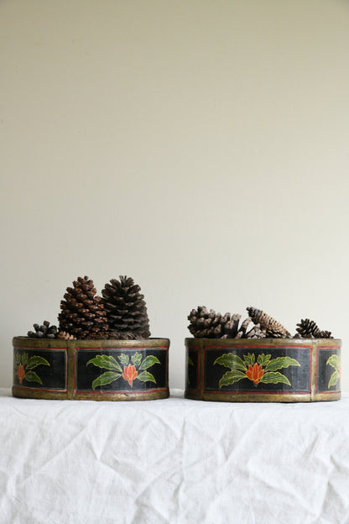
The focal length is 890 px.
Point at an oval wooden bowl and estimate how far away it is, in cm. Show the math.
Position in the image: (91, 369)
Edge pixels: (13, 369), (168, 370)
Apparent span = √((168 − 13)² + (370 − 369)²) = 155 px
Physical span ≈ 24.0 cm
Distance = focal length × physical span ÷ apparent span = 890 × 24.0 ÷ 155 = 137.8 cm
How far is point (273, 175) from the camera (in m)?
1.780
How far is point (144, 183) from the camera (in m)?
1.776
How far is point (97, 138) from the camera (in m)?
1.785
